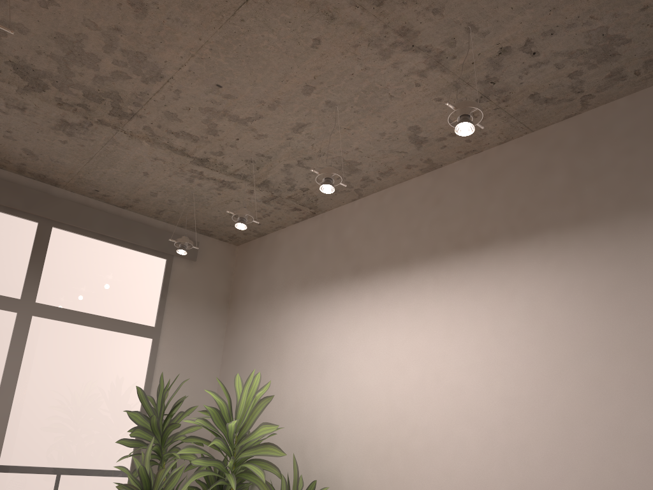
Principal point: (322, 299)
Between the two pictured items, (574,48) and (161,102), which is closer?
(574,48)

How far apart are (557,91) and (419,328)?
55.1 inches

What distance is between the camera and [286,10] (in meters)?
2.27

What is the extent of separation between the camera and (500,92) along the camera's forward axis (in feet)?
8.66

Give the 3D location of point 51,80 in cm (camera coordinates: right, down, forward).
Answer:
(-140, -114, 292)

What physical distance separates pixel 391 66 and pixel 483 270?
1138mm

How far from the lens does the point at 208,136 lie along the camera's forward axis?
10.9 ft

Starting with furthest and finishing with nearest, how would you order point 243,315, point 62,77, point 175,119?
point 243,315 > point 175,119 > point 62,77

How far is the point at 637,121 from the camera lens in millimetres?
2508

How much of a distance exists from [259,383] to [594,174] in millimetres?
2113

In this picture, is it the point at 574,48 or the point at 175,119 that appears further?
the point at 175,119

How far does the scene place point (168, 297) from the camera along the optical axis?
4765 millimetres

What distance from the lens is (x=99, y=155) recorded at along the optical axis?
3.71 metres

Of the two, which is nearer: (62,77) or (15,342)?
(62,77)

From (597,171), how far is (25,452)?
3981 millimetres

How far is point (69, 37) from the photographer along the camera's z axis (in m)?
2.57

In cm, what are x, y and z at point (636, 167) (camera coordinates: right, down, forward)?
(138, -58, 247)

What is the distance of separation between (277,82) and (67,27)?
3.15ft

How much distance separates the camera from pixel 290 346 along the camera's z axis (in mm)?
4217

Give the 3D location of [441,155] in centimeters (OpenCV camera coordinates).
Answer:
(69, -83, 327)

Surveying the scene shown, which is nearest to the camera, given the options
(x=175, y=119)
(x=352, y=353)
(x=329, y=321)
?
(x=175, y=119)

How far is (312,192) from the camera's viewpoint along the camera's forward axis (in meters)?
3.94

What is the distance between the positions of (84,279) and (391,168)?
2512 mm
